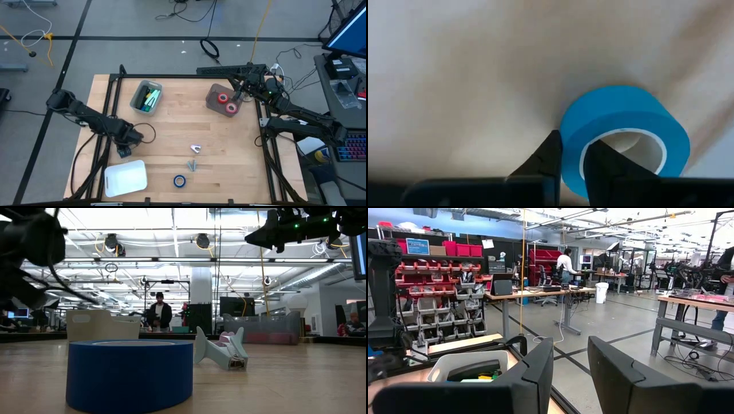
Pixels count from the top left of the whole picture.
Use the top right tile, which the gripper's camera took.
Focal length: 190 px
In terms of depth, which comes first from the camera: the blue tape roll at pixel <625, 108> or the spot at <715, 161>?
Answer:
The blue tape roll at pixel <625, 108>
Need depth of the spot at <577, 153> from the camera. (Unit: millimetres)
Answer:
86mm
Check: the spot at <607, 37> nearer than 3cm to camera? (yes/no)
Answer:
No
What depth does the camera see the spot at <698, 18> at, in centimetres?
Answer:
8.0cm
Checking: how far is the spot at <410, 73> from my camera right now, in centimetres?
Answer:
8.1cm
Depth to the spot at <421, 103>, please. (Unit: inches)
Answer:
3.5in
